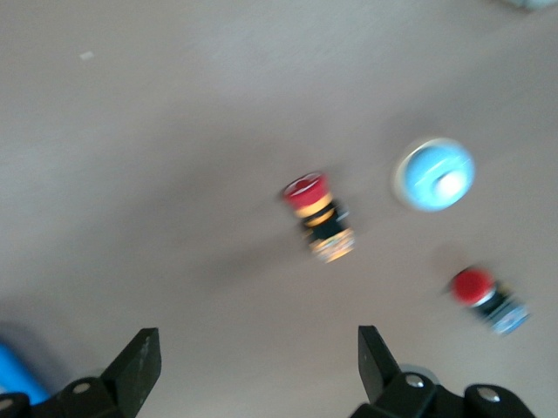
How far from the spot at 227,331 is the smaller red push button located at 487,296?
Close to 27.1 centimetres.
How far does the light blue bell located at 434,176 lie from the point of view of this shot?
About 28.5 centimetres from the camera.
Determine whether the smaller red push button located at 487,296 or the spot at 362,402 is closer to the camera.
The smaller red push button located at 487,296 is closest.
